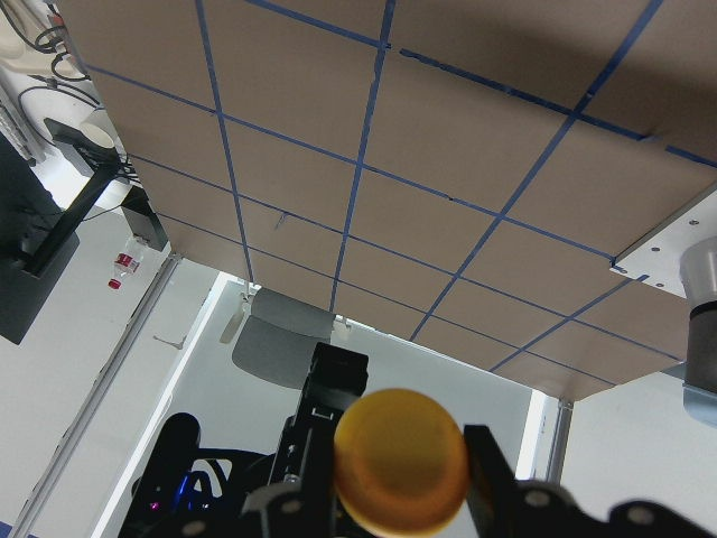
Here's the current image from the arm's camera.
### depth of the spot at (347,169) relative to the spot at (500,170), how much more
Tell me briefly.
About 120 millimetres.

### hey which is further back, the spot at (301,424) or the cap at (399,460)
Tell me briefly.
Probably the spot at (301,424).

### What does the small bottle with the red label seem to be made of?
Clear plastic

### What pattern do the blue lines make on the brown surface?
A grid of squares

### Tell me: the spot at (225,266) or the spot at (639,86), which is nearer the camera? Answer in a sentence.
The spot at (639,86) sits closer.

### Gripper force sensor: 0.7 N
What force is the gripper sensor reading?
0.7 N

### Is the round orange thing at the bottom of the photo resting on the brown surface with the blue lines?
No, it's in front of the black gripper parts.

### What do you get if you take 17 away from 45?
28

